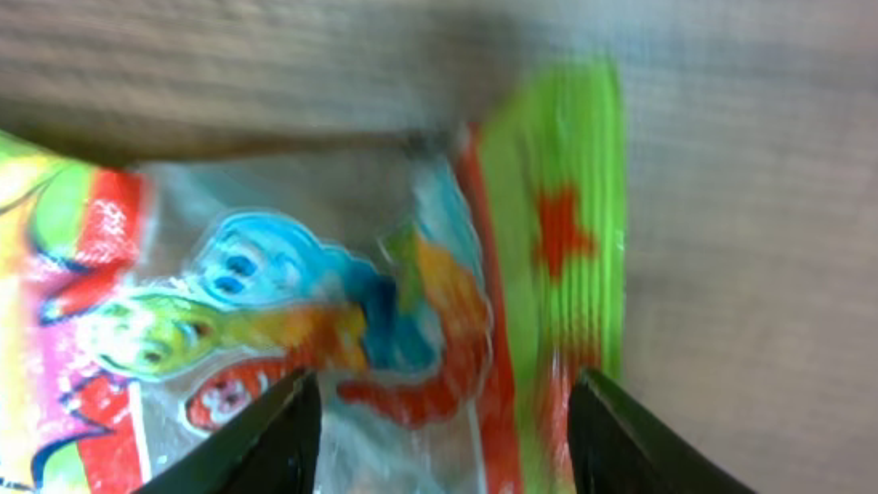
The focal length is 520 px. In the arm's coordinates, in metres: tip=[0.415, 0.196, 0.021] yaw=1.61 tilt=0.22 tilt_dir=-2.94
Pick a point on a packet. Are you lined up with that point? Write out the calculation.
Packet: pixel (399, 270)
Spot straight below the gripper: (443, 365)
Gap right in the image ~ -0.009 m
Gap up in the image ~ 0.018 m
Image right, in the arm's axes = (cos(yaw), sin(yaw)) = (cos(1.61), sin(1.61)) = (-0.039, 0.999)
Image up, in the arm's axes = (-sin(yaw), cos(yaw)) = (-0.999, -0.039)
Move = gap right * image right + gap up * image up = -0.009 * (-0.039, 0.999) + 0.018 * (-0.999, -0.039) = (-0.018, -0.010) m
Target = tip + move = (0.415, 0.196) + (-0.018, -0.010) = (0.397, 0.186) m
Length of the move = sqrt((-0.018)**2 + (-0.010)**2) = 0.021 m
Lined up (within 0.02 m)? 0.021 >= 0.02, so no
